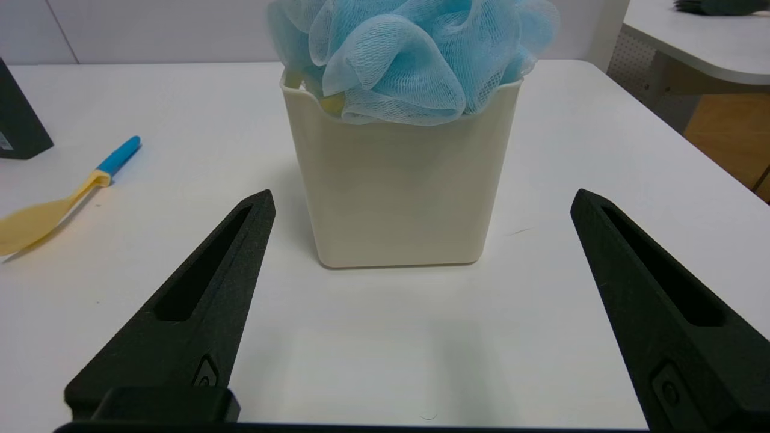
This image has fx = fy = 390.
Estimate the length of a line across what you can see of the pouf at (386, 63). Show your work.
Real size ~ 11.9 cm
Edges: (283, 63), (535, 63)
Size in the image = 535 - 283 = 252 px
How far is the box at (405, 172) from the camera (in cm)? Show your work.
Real size ~ 10.8 cm
Edges: (299, 167), (499, 177)
Size in the image = sqrt((499 - 299)**2 + (177 - 167)**2) = 200 px
Depth = focal length * real size / size in the image = 390 * 10.8 / 200 = 21.1 cm
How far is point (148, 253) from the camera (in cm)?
27.6
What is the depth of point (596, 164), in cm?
35.8
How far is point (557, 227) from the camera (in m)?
0.29
